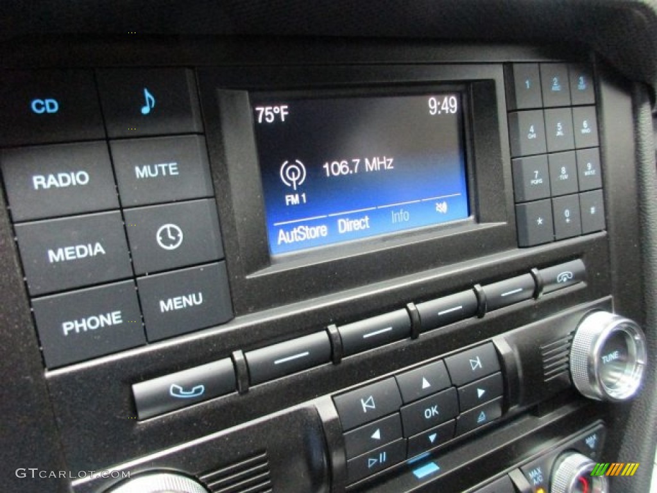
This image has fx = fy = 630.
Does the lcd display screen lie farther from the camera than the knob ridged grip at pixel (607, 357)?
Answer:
No.
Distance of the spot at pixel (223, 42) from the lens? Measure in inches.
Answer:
Roughly 7.9 inches.
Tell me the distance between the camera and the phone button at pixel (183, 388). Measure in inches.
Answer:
Roughly 7.7 inches.
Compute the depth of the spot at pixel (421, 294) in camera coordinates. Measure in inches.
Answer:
Roughly 9.4 inches.
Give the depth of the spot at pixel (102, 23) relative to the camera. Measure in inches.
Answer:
Roughly 7.0 inches.
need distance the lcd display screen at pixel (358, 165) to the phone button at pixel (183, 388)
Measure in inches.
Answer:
Roughly 3.9 inches.
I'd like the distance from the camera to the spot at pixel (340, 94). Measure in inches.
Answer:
Roughly 8.8 inches.
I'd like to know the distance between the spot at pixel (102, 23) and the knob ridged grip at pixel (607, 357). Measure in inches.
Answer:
Roughly 9.7 inches.
